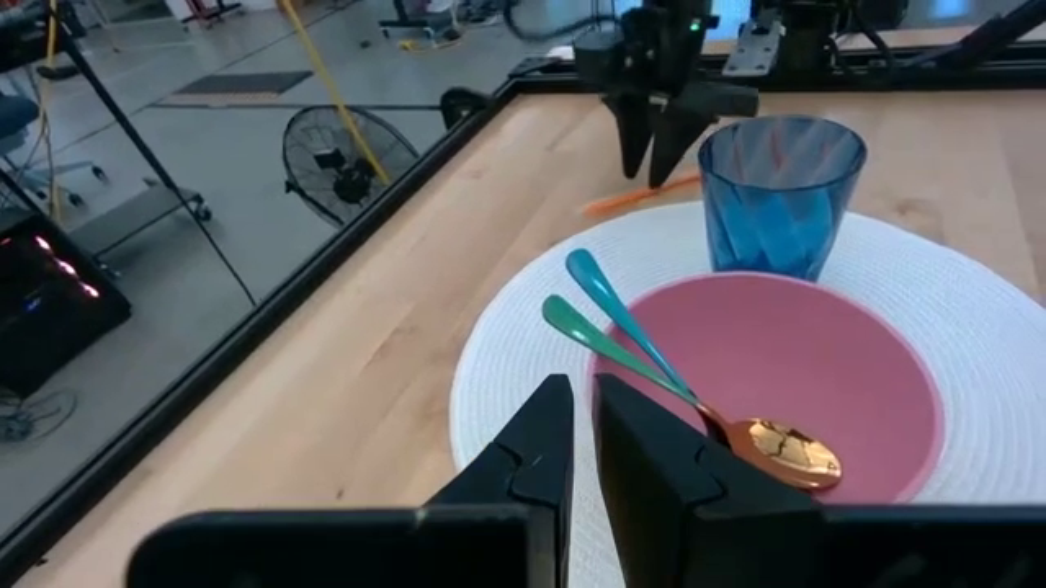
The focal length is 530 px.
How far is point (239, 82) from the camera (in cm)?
461.9
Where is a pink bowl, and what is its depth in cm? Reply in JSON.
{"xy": [786, 356], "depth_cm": 28.8}
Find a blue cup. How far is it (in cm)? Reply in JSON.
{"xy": [782, 162], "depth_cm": 33.4}
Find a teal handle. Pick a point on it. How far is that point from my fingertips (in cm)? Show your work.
Where the fingertips would meet: pixel (576, 392), depth ≈ 11.0 cm
Teal handle: pixel (561, 316), depth ≈ 26.8 cm
Ahead = object depth - fingertip depth = 26.8 - 11.0 = 15.8 cm
Right of the fingertips ≈ 0.7 cm
Down from the fingertips ≈ -1.1 cm
Total distance = √(ahead² + right² + down²) = √(15.8² + 0.7² + (-1.1)²) = 15.9 cm
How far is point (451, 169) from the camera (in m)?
0.618
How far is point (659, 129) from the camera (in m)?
0.445
